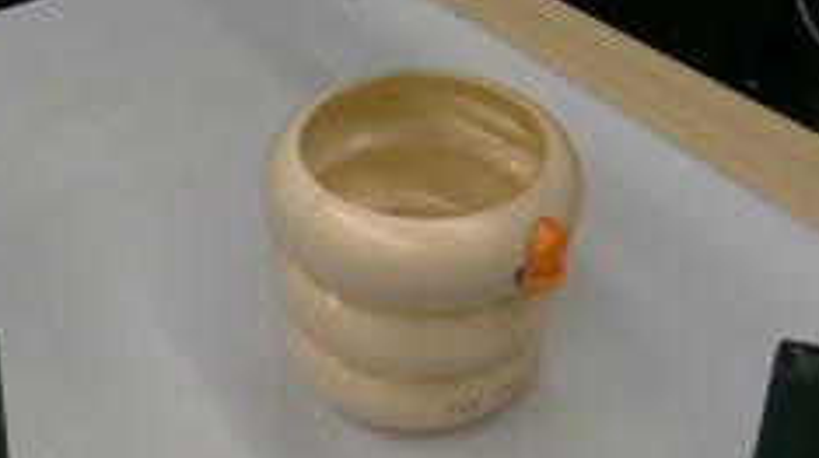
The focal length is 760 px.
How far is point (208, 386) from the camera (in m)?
0.30
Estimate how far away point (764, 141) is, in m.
0.42
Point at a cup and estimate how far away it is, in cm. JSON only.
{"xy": [428, 239], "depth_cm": 21.6}
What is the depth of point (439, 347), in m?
0.24
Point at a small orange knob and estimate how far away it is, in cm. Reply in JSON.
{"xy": [544, 253], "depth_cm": 21.8}
